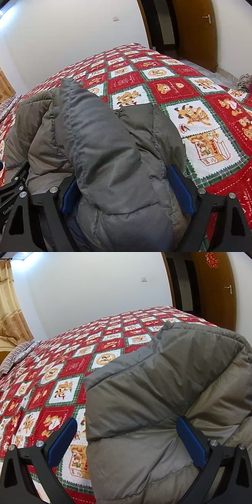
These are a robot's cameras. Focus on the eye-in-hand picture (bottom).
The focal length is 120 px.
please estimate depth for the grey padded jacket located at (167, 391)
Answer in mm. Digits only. 103
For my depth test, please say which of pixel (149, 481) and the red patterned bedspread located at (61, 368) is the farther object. red patterned bedspread located at (61, 368)
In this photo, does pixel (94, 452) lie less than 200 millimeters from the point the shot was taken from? Yes.
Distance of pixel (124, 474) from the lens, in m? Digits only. 0.072
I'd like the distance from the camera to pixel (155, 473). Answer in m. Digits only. 0.074
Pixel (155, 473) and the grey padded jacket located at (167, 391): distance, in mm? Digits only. 74
